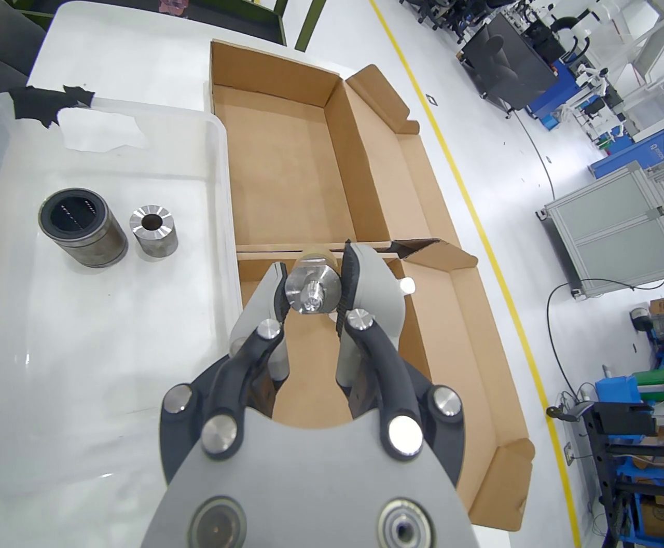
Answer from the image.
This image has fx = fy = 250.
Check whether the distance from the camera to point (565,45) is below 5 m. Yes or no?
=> Yes.
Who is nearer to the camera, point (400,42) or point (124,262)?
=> Point (124,262).
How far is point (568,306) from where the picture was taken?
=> Around 2.13 m.
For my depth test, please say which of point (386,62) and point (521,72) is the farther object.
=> Point (521,72).
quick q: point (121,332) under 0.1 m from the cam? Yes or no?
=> No.
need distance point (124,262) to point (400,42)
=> Around 3.19 m.
